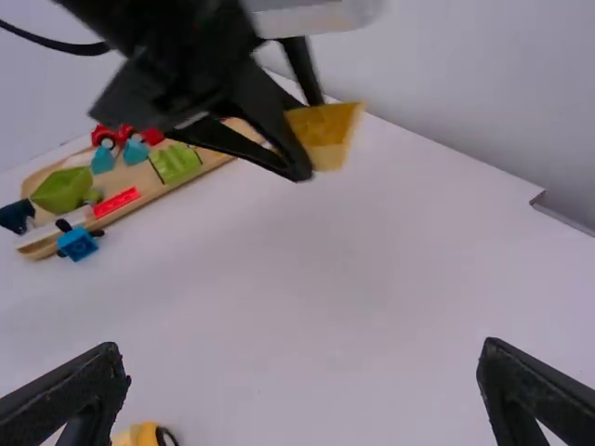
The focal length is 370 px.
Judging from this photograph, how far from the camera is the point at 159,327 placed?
34.1cm

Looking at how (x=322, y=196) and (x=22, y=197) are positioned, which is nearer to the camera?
(x=322, y=196)

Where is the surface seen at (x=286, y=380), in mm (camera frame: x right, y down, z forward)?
(-9, 116, 276)

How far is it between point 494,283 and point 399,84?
31.0cm

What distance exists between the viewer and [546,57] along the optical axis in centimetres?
32.0

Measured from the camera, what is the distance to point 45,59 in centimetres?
63.4

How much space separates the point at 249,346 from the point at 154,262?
0.562ft

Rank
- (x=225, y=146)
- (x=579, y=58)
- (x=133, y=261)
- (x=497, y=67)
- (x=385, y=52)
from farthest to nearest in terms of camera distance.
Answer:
(x=385, y=52)
(x=133, y=261)
(x=497, y=67)
(x=579, y=58)
(x=225, y=146)

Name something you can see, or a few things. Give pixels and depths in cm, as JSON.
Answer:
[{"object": "block", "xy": [327, 131], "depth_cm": 18.5}]

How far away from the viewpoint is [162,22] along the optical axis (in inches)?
5.26

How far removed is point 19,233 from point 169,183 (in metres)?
0.20

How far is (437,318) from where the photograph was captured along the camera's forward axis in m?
0.28

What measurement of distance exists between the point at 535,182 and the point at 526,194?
46mm

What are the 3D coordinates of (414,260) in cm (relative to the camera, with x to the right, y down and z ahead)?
(10.4, 3.0, 32.9)

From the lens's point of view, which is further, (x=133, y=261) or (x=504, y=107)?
(x=133, y=261)

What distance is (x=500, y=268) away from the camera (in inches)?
11.88

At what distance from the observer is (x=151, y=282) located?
38.8 cm

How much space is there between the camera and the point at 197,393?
285 mm
